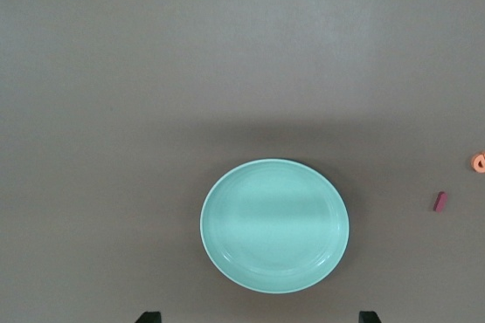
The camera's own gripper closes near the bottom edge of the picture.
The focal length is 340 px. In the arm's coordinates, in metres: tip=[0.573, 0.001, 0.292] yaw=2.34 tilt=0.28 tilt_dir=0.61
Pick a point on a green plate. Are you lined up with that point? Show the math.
Green plate: pixel (274, 223)
Where the gripper would land: (283, 162)
Error right in the image: about -0.014 m
Error up in the image: about -0.091 m
Image right, in the arm's axes = (cos(yaw), sin(yaw)) = (cos(2.34), sin(2.34)) = (-0.696, 0.718)
Image up, in the arm's axes = (-sin(yaw), cos(yaw)) = (-0.718, -0.696)
Move = error right * image right + error up * image up = -0.014 * (-0.696, 0.718) + (-0.091) * (-0.718, -0.696) = (0.075, 0.053) m
New position = tip + move = (0.573, 0.001) + (0.075, 0.053) = (0.648, 0.054) m
Length of the move = sqrt(0.075^2 + 0.053^2) = 0.092 m
Lined up (within 0.02 m)? 0.092 >= 0.02, so no
